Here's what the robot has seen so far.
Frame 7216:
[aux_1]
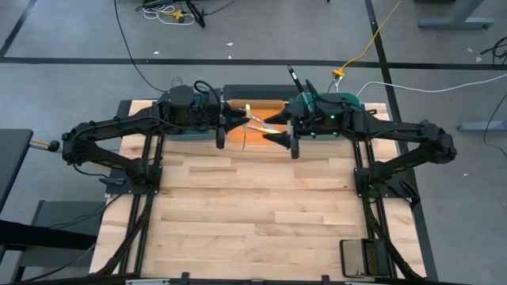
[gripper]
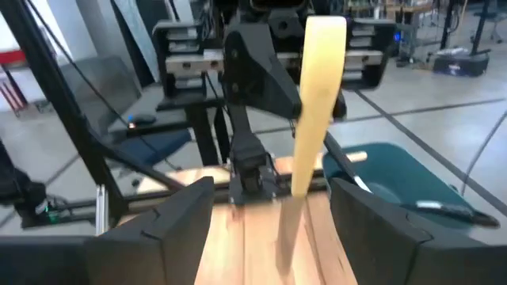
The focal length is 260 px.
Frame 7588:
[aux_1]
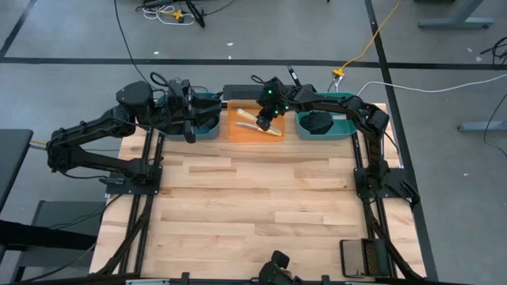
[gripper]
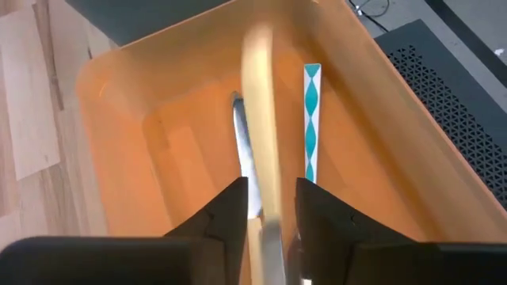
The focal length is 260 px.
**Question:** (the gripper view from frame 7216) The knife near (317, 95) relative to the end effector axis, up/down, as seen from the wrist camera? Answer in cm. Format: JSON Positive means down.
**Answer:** {"down_cm": -3.4}

